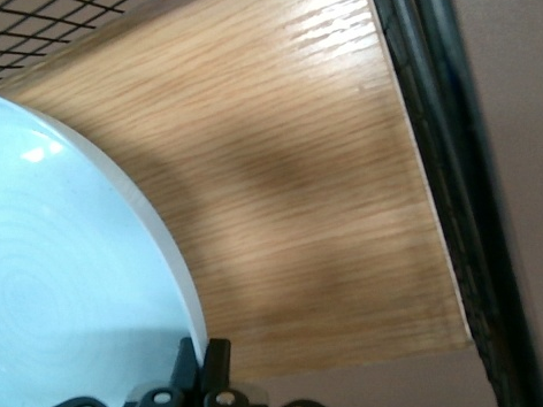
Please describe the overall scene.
A pale blue-white round dish fills part of the left side, with black gripper parts at its edge. Beside it is a flat surface with a light wood grain, and a black edge or frame runs along the right. Part of a black mesh shows in the top left corner.

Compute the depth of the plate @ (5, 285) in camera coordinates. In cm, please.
18.5

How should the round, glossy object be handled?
Grip it gently by the rim and keep it steady, since it may be breakable.

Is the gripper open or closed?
It looks closed or nearly closed, with its black fingers together at the rim of the plate.

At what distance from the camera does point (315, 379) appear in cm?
36.1

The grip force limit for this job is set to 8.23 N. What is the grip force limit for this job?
8.23 N

